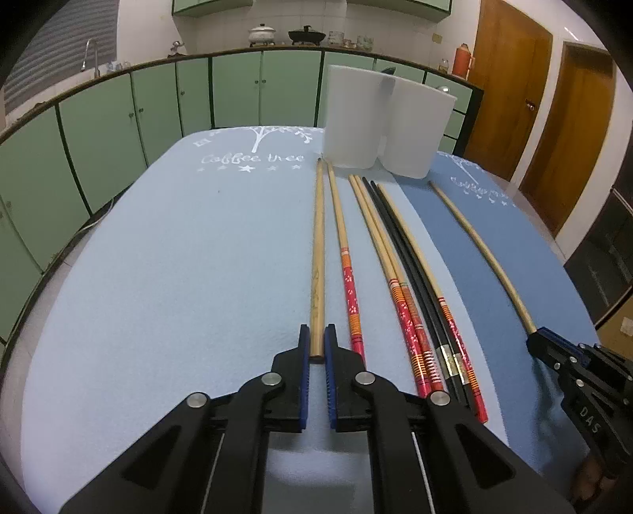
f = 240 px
- Seen from the camera, which is farther off, pixel [311, 438] or pixel [294, 268]?
A. pixel [294, 268]
B. pixel [311, 438]
- A. pixel [294, 268]
- Which object lies further away from the lens, pixel [400, 81] or pixel [426, 358]?
A. pixel [400, 81]
B. pixel [426, 358]
- A. pixel [400, 81]
- How far back from the lens is pixel [178, 392]?
A. 4.7cm
B. 3.3cm
C. 6.7cm
D. 9.7cm
- D. 9.7cm
- Compare the depth of pixel [313, 391] and pixel [222, 74]; which is closer to the camera?
A. pixel [222, 74]
B. pixel [313, 391]
- B. pixel [313, 391]
- Based on this photo, what's the distance between pixel [222, 74] and pixel [313, 391]?
A. 470.4cm
B. 220.9cm
- B. 220.9cm
- Using depth, how far is pixel [426, 358] from pixel [178, 392]?
A. 29.7cm
B. 8.9cm
C. 13.3cm
D. 19.9cm
- C. 13.3cm
